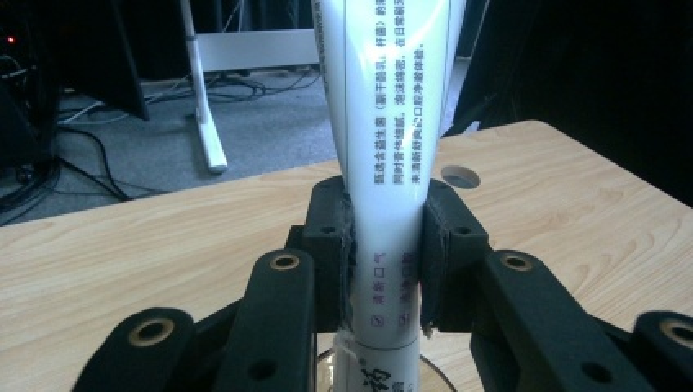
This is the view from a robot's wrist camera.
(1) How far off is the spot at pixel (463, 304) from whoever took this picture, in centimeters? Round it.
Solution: approximately 8 centimeters
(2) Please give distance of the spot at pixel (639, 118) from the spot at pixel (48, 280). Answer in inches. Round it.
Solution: approximately 61 inches
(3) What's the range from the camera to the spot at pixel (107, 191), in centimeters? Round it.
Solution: approximately 127 centimeters
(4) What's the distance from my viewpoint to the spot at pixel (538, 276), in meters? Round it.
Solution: approximately 0.07 meters
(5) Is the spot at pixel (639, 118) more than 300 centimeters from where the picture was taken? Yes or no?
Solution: no
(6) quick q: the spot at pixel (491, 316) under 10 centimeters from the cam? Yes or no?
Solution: yes
